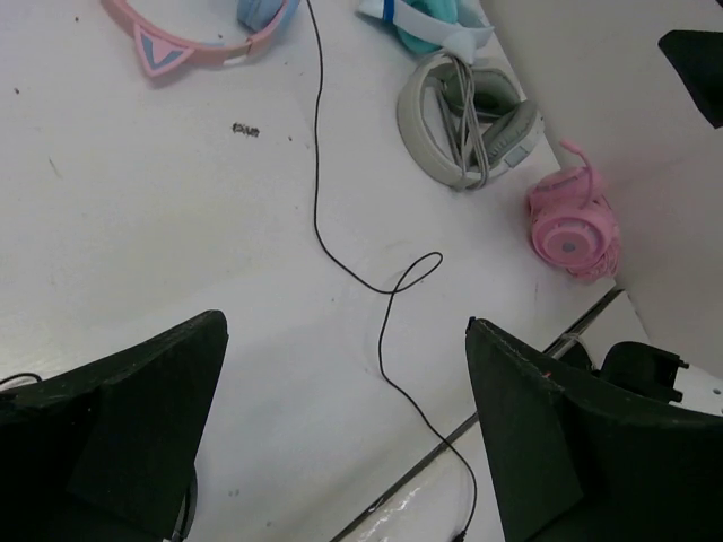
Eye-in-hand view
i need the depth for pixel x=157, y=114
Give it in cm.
40.6 cm
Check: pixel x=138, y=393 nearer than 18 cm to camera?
yes
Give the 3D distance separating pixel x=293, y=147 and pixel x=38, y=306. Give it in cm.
27.8 cm
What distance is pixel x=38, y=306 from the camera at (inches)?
12.5 in
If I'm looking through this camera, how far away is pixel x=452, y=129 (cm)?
62.7 cm
